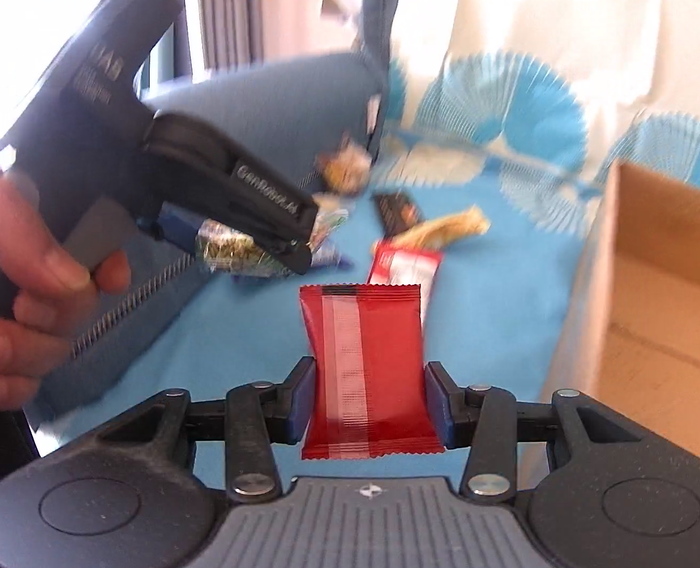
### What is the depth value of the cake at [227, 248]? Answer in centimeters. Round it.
About 25 centimeters.

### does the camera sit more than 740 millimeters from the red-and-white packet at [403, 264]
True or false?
False.

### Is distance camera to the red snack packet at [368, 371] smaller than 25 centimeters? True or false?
True.

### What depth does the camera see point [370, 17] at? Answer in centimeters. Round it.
About 56 centimeters.

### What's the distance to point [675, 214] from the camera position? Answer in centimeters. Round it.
About 30 centimeters.

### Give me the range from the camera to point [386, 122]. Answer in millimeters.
About 635 millimeters.

